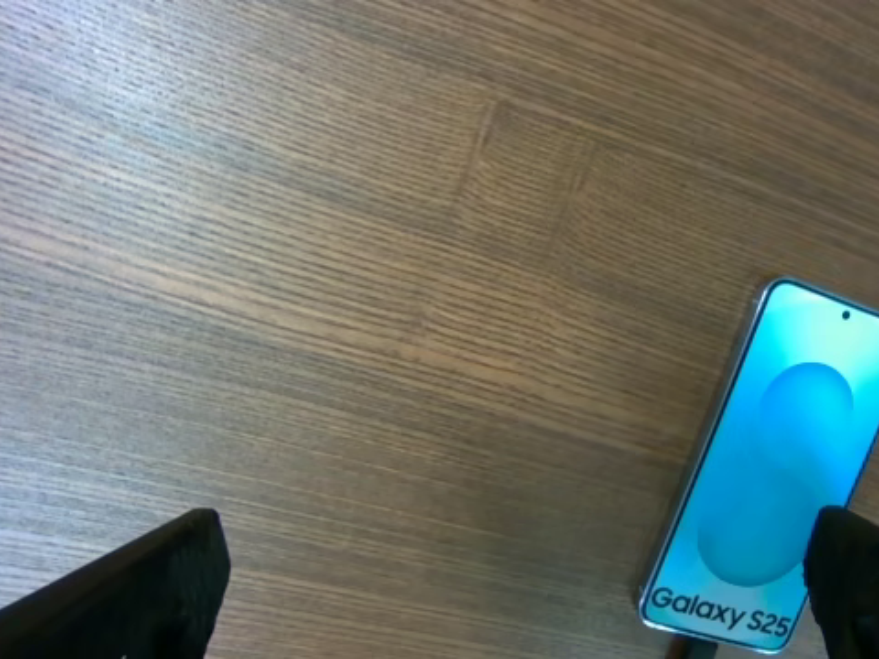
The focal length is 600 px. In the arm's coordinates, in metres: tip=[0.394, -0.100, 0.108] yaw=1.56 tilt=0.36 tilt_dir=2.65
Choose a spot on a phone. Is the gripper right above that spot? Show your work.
Phone: pixel (824, 356)
Going straight down, the gripper lands at: (459, 377)
Gap right in the picture: about 0.142 m
Gap up in the picture: about 0.007 m
Picture right, in the arm's axes = (cos(yaw), sin(yaw)) = (cos(1.56), sin(1.56)) = (0.011, 1.000)
Picture up, in the arm's axes = (-sin(yaw), cos(yaw)) = (-1.000, 0.011)
Move = gap right * picture right + gap up * picture up = 0.142 * (0.011, 1.000) + 0.007 * (-1.000, 0.011) = (-0.005, 0.142) m
Target = tip + move = (0.394, -0.100) + (-0.005, 0.142) = (0.389, 0.042) m
Length of the move = sqrt((-0.005)^2 + 0.142^2) = 0.142 m
Lined up (within 0.02 m)? 0.142 >= 0.02, so no
